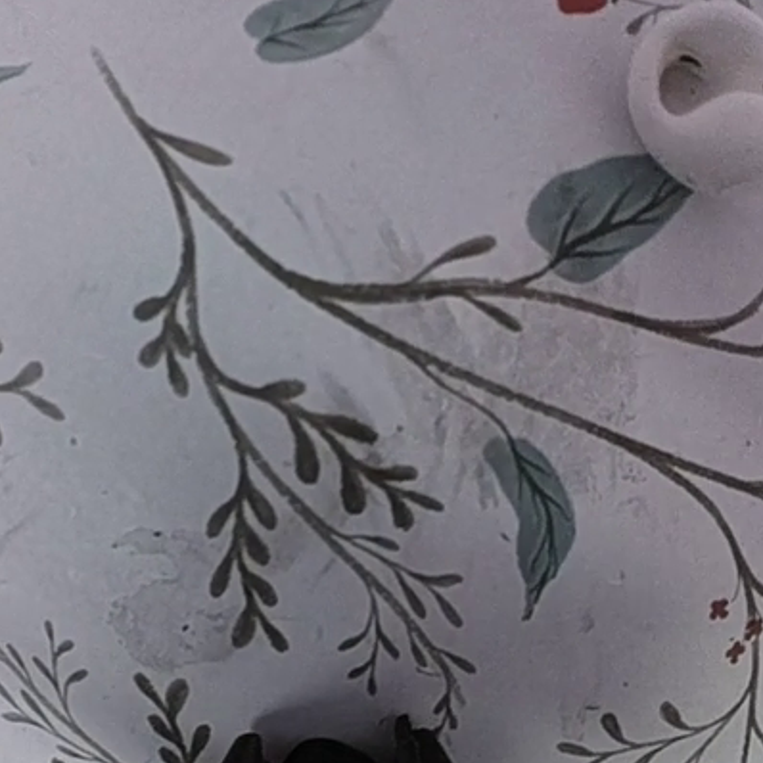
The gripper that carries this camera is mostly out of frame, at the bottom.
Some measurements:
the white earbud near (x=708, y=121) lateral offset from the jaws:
Right: 4.6 cm
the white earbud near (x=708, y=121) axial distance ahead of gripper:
1.3 cm
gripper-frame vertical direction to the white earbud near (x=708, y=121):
Up
